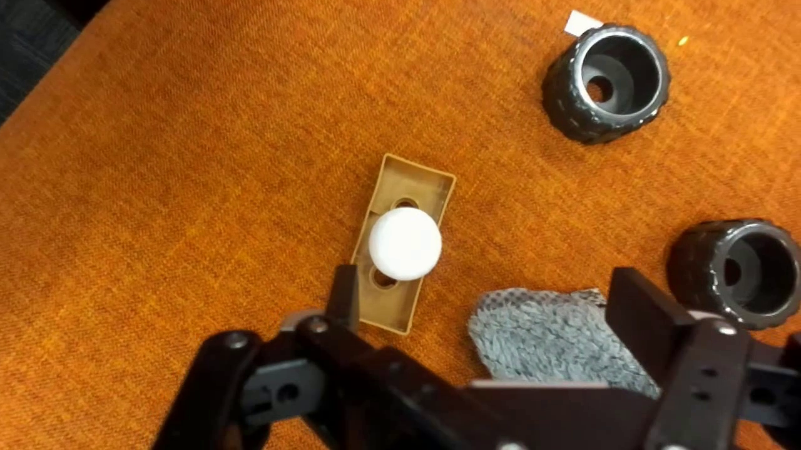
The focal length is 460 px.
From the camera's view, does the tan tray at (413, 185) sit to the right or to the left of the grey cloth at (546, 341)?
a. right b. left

b. left

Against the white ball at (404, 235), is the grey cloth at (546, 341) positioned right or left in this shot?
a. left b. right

b. right

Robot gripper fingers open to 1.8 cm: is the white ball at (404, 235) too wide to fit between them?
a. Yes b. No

a. Yes

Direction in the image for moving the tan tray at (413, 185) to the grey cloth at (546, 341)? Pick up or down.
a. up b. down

b. down

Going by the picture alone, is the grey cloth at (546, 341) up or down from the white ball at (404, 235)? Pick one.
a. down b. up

a. down

